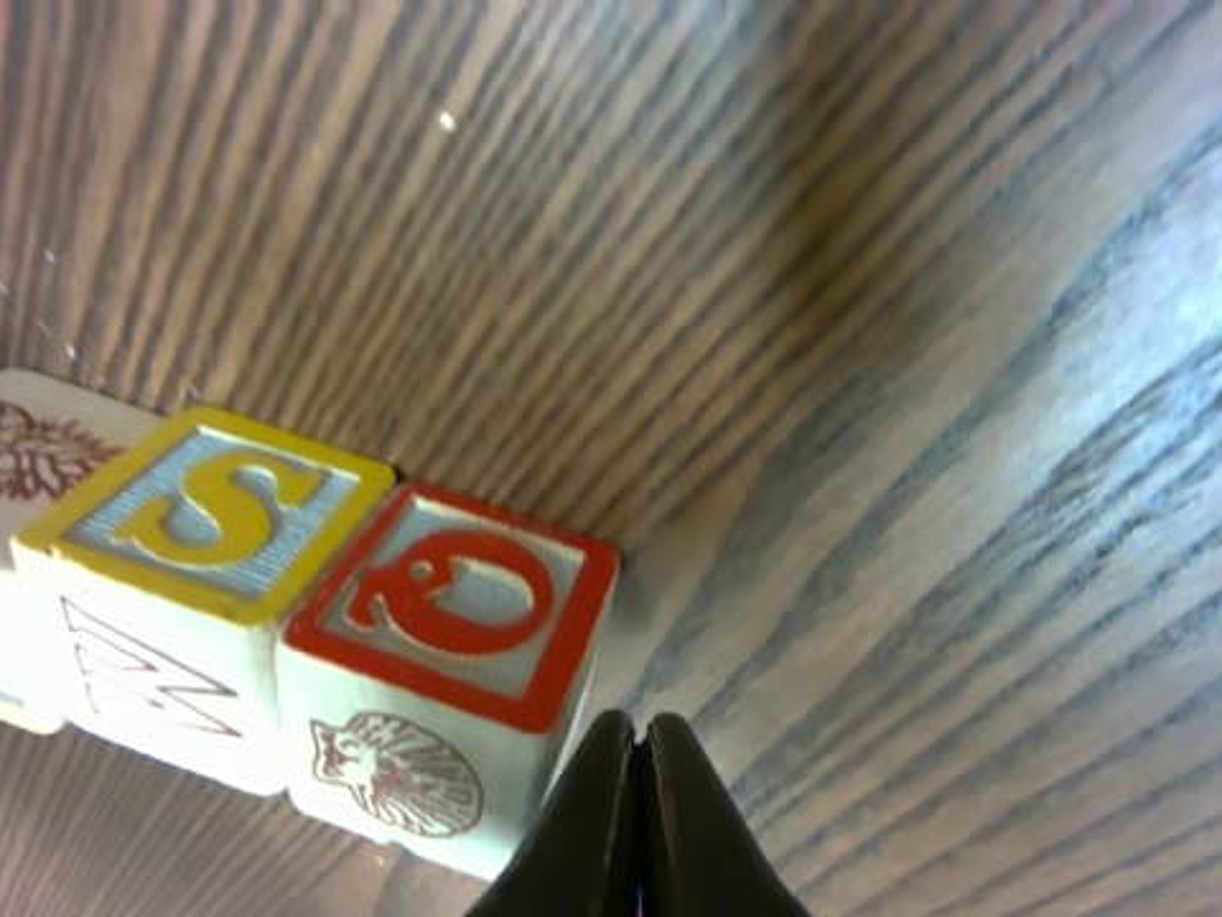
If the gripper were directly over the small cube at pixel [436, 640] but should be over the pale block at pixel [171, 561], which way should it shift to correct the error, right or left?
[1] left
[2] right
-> [1] left
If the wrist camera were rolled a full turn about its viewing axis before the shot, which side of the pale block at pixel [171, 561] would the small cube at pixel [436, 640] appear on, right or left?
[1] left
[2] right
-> [2] right
